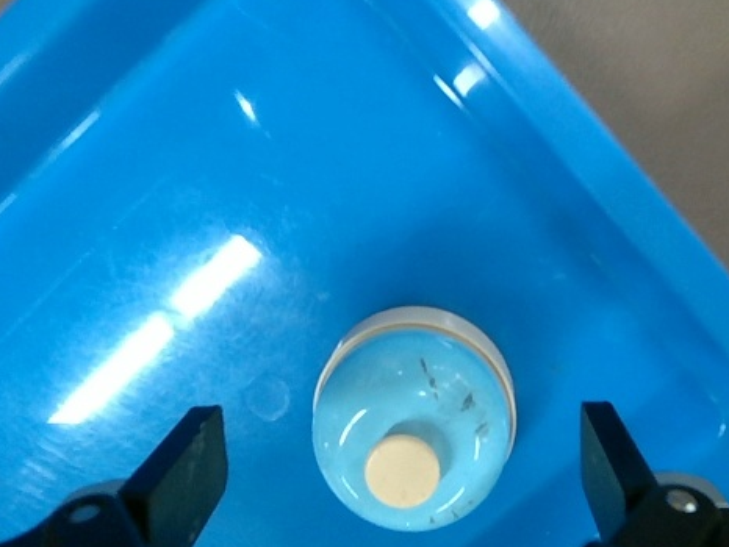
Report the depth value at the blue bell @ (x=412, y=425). The camera's distance to the blue bell @ (x=412, y=425) comes out to 16.9 centimetres.
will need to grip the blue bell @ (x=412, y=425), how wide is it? Width-wise, the blue bell @ (x=412, y=425) comes in at 6.1 centimetres.
